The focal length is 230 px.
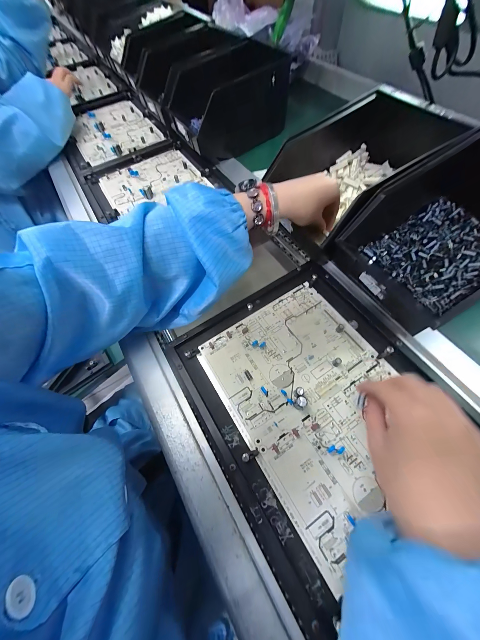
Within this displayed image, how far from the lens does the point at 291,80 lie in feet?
1.987

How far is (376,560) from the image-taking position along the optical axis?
0.132 metres

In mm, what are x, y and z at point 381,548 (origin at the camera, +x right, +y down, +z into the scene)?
(82, 132, 132)

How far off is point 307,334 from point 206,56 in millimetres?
602

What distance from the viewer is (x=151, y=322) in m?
0.290

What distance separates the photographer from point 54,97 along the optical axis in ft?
1.923

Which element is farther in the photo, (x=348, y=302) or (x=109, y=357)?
(x=109, y=357)

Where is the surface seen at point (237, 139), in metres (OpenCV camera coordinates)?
(-0.005, -0.391, 0.498)

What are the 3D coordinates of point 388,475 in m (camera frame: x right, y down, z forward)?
(0.101, 0.106, 0.156)

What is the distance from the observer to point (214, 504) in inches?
8.90

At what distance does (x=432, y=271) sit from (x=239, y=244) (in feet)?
0.928

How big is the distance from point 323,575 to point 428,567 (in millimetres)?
139

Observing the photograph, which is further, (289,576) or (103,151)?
(103,151)

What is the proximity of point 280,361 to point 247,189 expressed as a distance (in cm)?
20.8

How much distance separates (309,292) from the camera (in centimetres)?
34.5

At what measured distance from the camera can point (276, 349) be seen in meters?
0.307

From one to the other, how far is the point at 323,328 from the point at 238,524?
24.0 centimetres

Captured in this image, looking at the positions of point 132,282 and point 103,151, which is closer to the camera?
point 132,282

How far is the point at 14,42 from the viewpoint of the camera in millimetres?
615

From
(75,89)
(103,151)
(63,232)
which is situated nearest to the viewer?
(63,232)

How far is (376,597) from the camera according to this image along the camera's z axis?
0.427 ft

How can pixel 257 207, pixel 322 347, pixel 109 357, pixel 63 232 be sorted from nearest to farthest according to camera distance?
1. pixel 63 232
2. pixel 257 207
3. pixel 322 347
4. pixel 109 357

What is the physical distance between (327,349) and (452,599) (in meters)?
0.217
